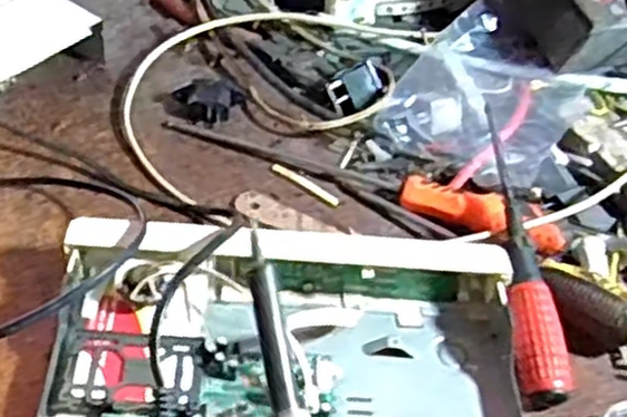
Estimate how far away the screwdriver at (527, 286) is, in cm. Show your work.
Edges: (487, 104), (538, 410)
Physical span parallel to the image plane: about 16.2 cm
Apparent span = sqrt((538 - 487)^2 + (410 - 104)^2) = 310 px
Focal length: about 850 px
Depth = focal length * physical span / apparent span = 850 * 16.2 / 310 = 44.4 cm
